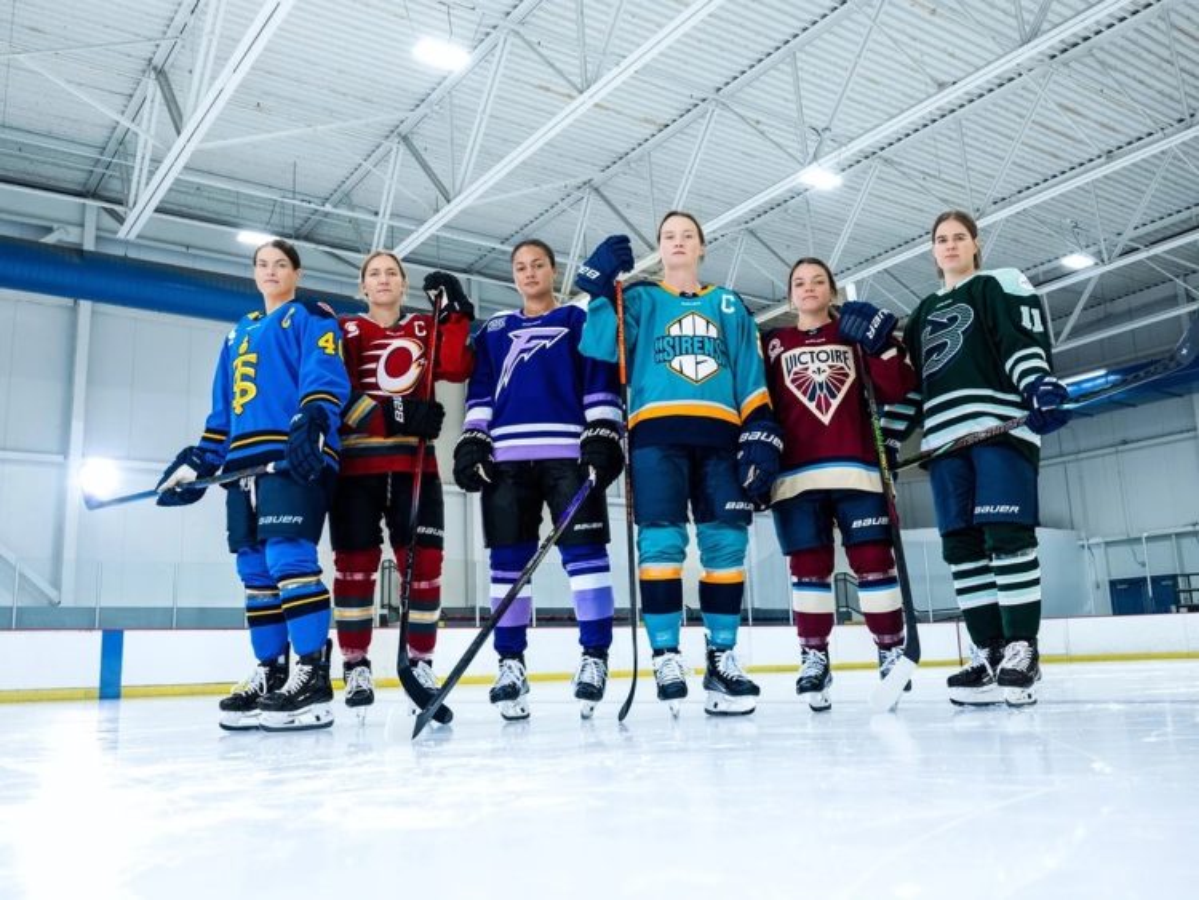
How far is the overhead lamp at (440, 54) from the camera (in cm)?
658.2
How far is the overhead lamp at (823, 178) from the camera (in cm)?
777.0
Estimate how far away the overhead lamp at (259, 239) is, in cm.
928.9
